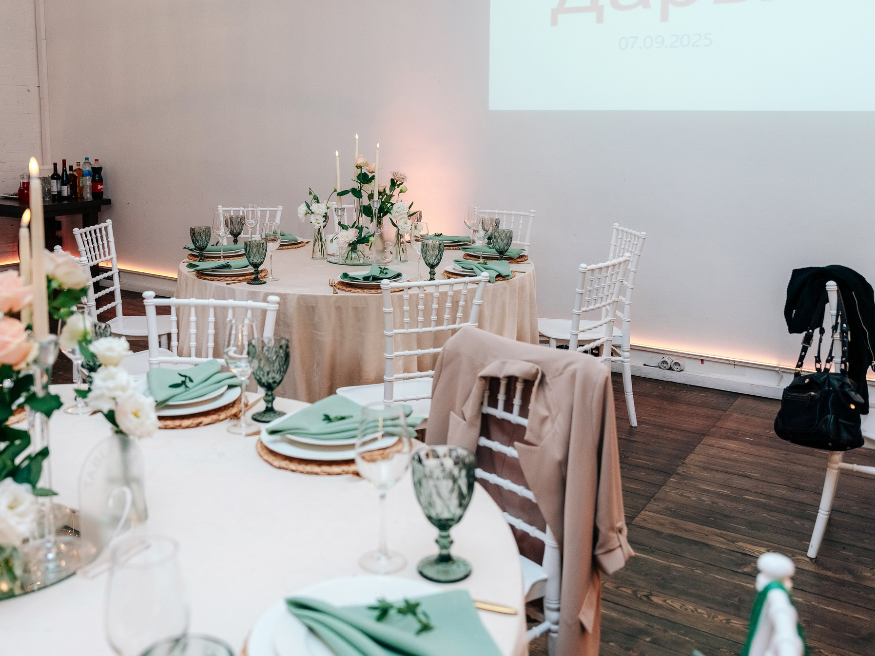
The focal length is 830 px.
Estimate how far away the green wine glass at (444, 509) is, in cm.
121.5
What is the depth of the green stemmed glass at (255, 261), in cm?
340.6
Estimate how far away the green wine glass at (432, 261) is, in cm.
328.4
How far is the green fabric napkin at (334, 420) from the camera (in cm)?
173.4
